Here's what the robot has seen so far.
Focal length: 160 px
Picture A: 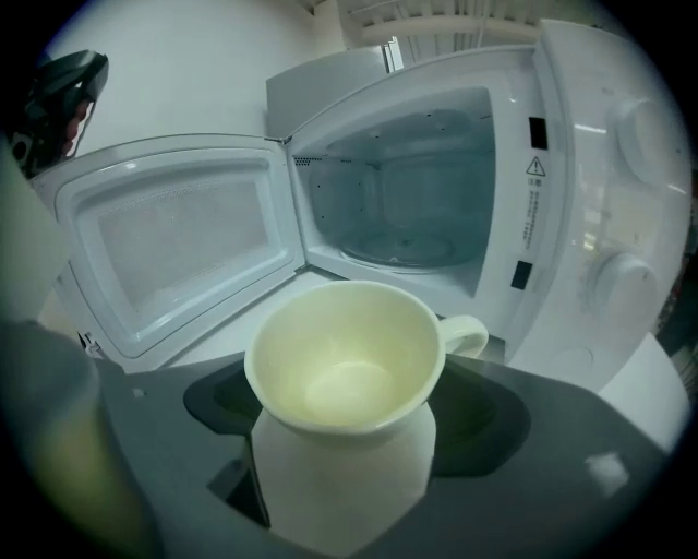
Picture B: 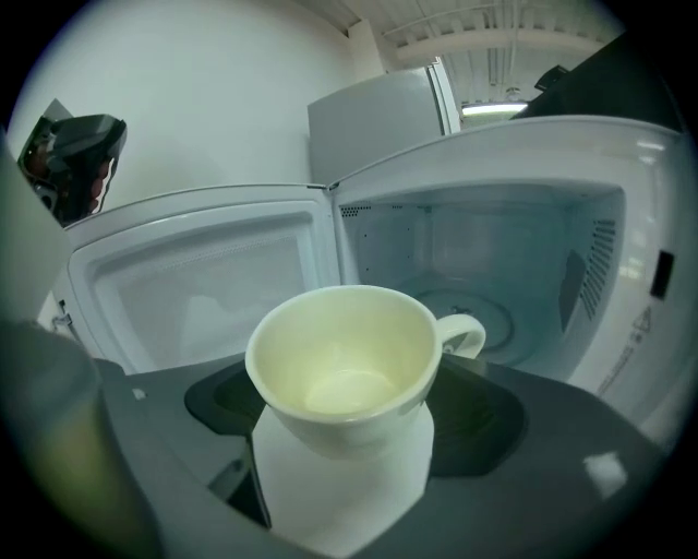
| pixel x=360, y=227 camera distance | 27.9 cm |
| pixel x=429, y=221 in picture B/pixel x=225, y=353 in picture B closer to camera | Pixel x=225, y=353 in picture B |
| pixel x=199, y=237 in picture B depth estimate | 13.6 cm |
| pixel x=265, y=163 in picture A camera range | 22.3 cm |
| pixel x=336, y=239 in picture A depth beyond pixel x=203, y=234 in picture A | 18.4 cm |
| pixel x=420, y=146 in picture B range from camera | 11.2 cm |
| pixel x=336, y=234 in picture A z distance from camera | 36.5 cm |
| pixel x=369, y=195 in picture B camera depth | 18.8 cm |
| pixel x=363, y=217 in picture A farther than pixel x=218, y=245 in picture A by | 22.7 cm |
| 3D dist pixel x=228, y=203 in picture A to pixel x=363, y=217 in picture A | 31.4 cm |
